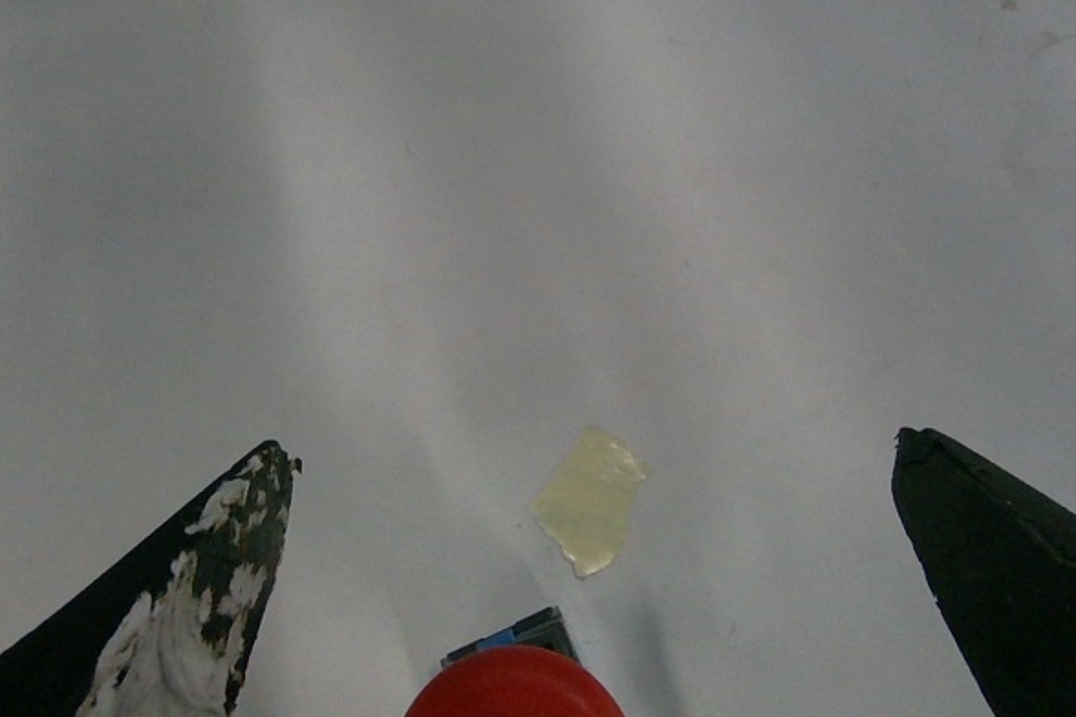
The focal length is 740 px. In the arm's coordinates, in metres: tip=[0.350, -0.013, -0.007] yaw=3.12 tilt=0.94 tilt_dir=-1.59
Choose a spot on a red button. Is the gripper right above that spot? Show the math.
Red button: at (513, 681)
Going straight down, the gripper lands at: (577, 533)
Offset right in the image ≈ -0.013 m
Offset up in the image ≈ -0.028 m
Image right, in the arm's axes = (cos(yaw), sin(yaw)) = (cos(3.12), sin(3.12)) = (-1.000, 0.022)
Image up, in the arm's axes = (-sin(yaw), cos(yaw)) = (-0.022, -1.000)
Move = offset right * image right + offset up * image up = -0.013 * (-1.000, 0.022) + (-0.028) * (-0.022, -1.000) = (0.014, 0.028) m
Goal = tip + move = (0.350, -0.013) + (0.014, 0.028) = (0.364, 0.015) m
Length of the move = sqrt(0.014^2 + 0.028^2) = 0.031 m
Lined up (within 0.02 m)? 0.031 >= 0.02, so no
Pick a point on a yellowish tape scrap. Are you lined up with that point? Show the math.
Yellowish tape scrap: at (591, 500)
Going straight down, the gripper lands at: (577, 533)
Offset right in the image ≈ 0.004 m
Offset up in the image ≈ 0.008 m
Image right, in the arm's axes = (cos(yaw), sin(yaw)) = (cos(3.12), sin(3.12)) = (-1.000, 0.022)
Image up, in the arm's axes = (-sin(yaw), cos(yaw)) = (-0.022, -1.000)
Move = offset right * image right + offset up * image up = 0.004 * (-1.000, 0.022) + 0.008 * (-0.022, -1.000) = (-0.004, -0.008) m
Goal = tip + move = (0.350, -0.013) + (-0.004, -0.008) = (0.346, -0.021) m
Length of the move = sqrt((-0.004)^2 + (-0.008)^2) = 0.009 m
Lined up (within 0.02 m)? 0.009 < 0.02, so yes
